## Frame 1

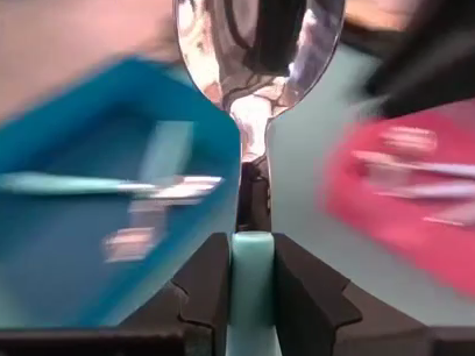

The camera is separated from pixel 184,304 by 6.4 centimetres.
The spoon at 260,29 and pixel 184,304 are 7.4 centimetres apart.
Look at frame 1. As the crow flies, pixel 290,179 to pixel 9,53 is 207.5 centimetres.
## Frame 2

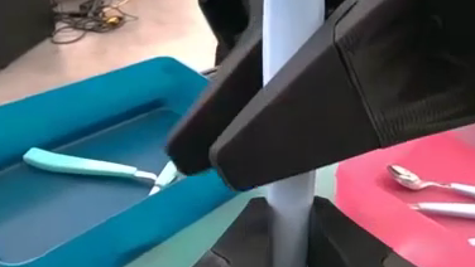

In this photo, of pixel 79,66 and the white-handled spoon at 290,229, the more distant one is pixel 79,66.
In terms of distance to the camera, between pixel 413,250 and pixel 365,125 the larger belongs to pixel 413,250.
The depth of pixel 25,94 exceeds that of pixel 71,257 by 181.0 centimetres.
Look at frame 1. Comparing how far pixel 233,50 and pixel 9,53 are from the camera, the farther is pixel 9,53.
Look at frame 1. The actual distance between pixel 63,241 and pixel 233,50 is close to 28.6 centimetres.
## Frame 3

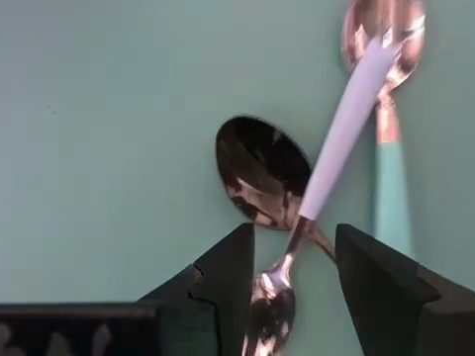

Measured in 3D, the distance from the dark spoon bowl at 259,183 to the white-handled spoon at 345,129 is 4.4 centimetres.
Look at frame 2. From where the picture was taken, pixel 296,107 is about 8.6 centimetres away.
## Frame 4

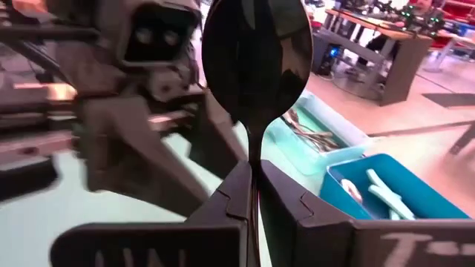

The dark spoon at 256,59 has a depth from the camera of 9.2 centimetres.
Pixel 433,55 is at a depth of 512.8 centimetres.
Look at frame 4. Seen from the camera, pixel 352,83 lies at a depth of 397.1 centimetres.
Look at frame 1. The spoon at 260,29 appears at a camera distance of 10.2 centimetres.
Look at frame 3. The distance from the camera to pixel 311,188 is 13.5 centimetres.
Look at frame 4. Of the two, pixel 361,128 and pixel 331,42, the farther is pixel 331,42.
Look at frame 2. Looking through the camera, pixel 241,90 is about 11.7 centimetres away.
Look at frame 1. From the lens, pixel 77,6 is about 228.8 centimetres away.
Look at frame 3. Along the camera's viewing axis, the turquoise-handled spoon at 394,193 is 14.2 centimetres out.
